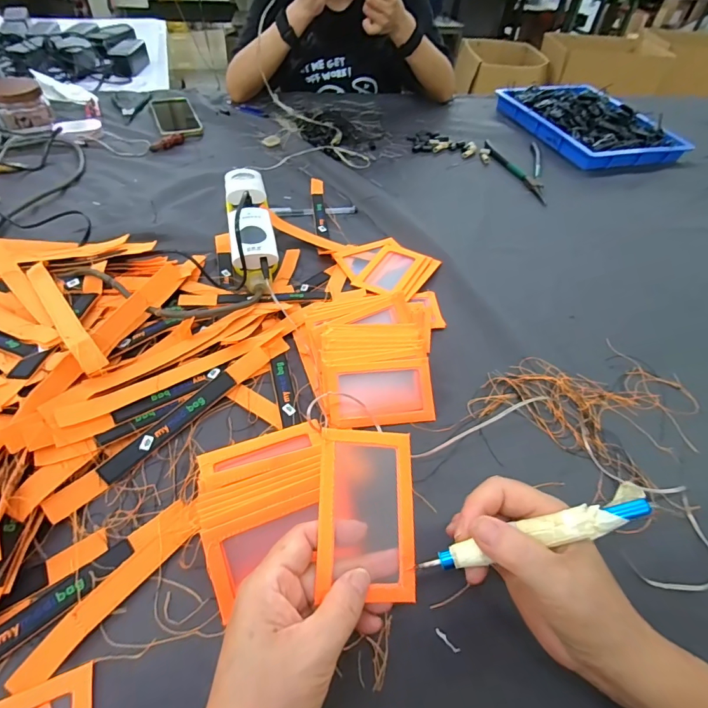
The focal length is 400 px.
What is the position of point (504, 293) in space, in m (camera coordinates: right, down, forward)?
(0.199, -0.080, 0.534)

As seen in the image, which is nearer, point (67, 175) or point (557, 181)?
point (67, 175)

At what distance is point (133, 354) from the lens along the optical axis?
410mm

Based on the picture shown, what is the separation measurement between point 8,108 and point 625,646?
1077mm

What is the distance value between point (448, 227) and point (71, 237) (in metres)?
0.541

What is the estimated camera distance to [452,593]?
29.9 centimetres

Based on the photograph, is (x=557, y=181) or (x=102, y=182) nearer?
(x=102, y=182)

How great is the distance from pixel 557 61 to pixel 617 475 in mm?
2550

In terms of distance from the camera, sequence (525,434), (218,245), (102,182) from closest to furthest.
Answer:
(525,434) < (218,245) < (102,182)

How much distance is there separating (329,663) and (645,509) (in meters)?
0.195

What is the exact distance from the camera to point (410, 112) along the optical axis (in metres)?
0.916

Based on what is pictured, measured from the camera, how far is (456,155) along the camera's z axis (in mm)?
792

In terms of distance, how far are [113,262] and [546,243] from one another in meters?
0.611

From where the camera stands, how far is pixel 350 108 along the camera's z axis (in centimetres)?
87.9

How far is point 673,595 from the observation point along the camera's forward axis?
31.3 cm

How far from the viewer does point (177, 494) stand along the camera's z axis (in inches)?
13.15

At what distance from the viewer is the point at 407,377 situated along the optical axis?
1.343 feet

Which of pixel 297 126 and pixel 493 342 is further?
pixel 297 126

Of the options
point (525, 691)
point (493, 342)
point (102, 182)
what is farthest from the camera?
point (102, 182)

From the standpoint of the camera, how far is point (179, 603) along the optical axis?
0.284m

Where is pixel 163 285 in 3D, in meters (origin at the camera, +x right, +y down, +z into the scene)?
(-0.210, -0.076, 0.439)

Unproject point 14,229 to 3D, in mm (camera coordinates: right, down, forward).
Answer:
(-463, -170, 541)

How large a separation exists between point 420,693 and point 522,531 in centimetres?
13.1
